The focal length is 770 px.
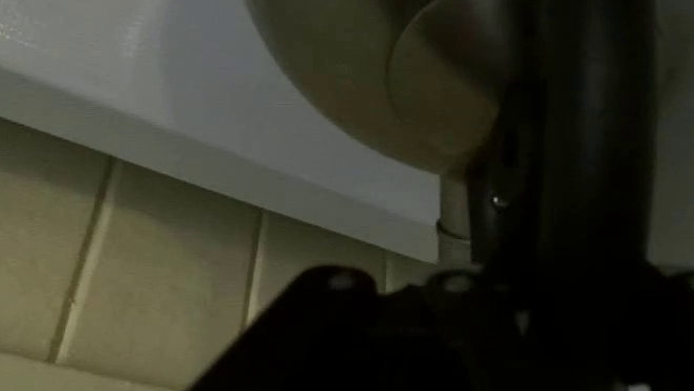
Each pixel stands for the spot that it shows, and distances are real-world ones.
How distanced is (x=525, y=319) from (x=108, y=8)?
0.835 ft

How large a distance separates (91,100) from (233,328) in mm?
137

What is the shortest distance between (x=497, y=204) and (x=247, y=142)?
7.60 inches

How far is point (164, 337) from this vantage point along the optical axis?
37.1cm

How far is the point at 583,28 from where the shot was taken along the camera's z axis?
117mm

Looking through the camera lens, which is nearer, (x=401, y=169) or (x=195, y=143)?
(x=195, y=143)

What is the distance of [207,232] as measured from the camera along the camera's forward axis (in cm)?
41.1

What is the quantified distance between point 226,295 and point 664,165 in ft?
0.867

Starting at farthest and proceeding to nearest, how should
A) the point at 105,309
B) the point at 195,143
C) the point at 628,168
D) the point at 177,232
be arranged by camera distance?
1. the point at 177,232
2. the point at 105,309
3. the point at 195,143
4. the point at 628,168

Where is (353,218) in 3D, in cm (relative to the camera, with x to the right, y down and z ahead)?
(0.4, 1.1, 38.1)

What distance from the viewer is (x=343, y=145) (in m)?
0.367

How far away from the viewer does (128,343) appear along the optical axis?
0.361m

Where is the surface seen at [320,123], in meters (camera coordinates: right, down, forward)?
(-0.012, -0.034, 0.362)

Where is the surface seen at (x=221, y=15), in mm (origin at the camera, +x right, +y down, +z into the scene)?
(-55, -80, 343)

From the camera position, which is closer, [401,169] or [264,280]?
[401,169]

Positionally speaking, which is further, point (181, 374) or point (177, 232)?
point (177, 232)

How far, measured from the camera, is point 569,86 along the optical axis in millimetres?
117

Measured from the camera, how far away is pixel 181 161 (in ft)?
1.129

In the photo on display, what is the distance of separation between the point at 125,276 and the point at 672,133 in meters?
0.317

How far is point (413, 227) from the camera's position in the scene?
0.386 m

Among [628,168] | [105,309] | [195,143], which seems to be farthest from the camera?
[105,309]

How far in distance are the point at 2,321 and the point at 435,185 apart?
0.205 metres

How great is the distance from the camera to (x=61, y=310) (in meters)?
0.355
